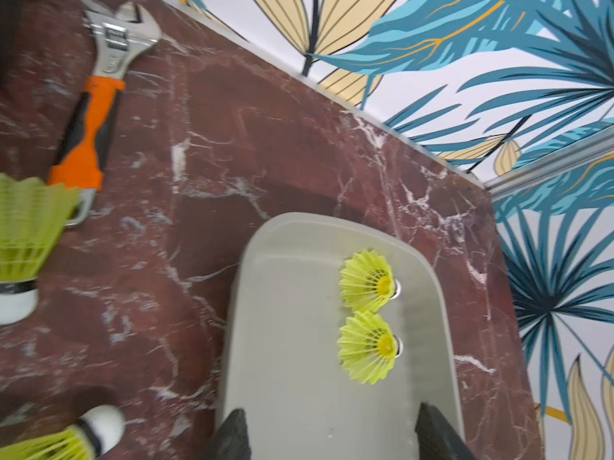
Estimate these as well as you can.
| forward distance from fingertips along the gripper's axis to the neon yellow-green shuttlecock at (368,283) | 24.1cm |
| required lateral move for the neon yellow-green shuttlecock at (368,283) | Right |
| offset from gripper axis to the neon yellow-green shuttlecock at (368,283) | 3.9cm to the right and 12.2cm down |
